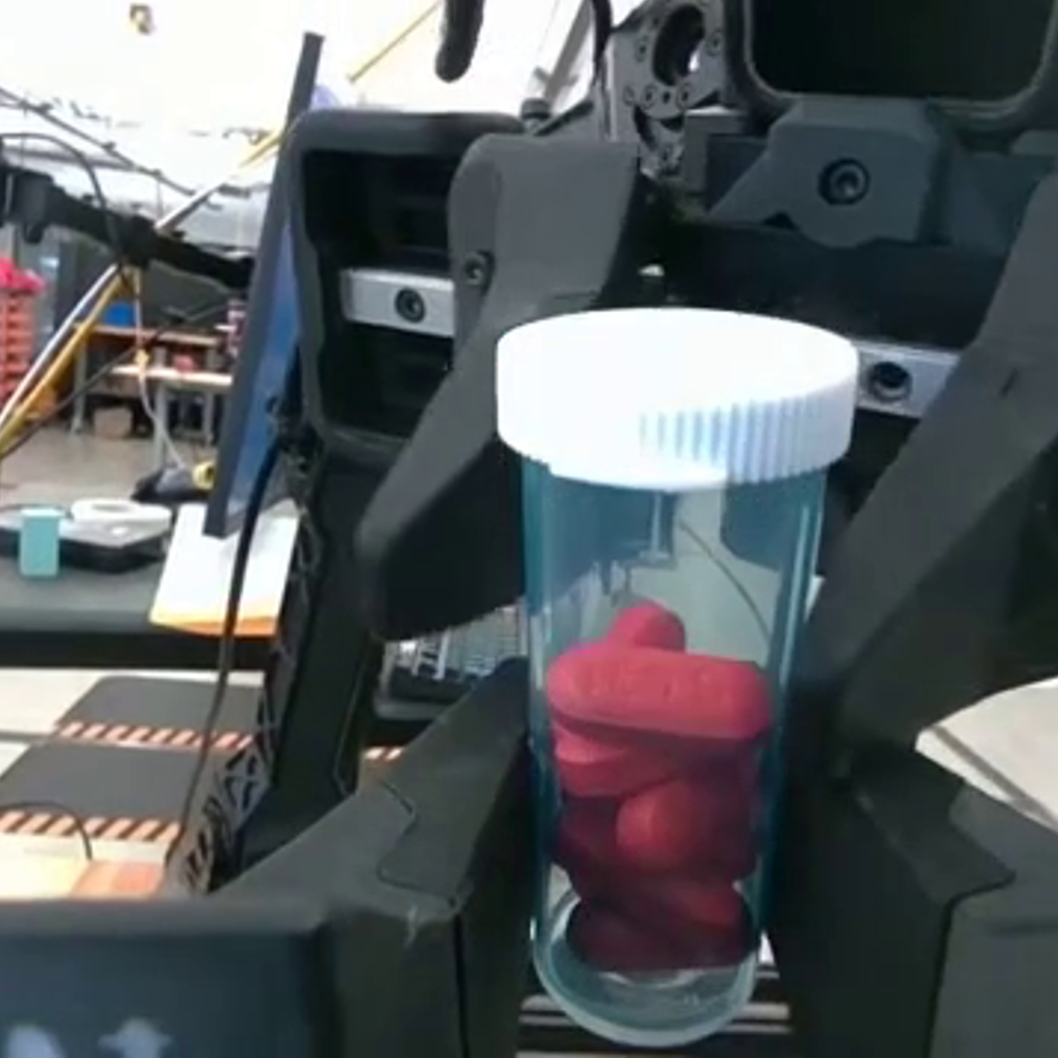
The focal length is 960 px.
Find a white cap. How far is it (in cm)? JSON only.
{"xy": [656, 401], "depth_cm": 6.0}
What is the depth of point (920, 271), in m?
0.14
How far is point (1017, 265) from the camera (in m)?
0.10
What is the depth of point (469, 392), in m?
0.10
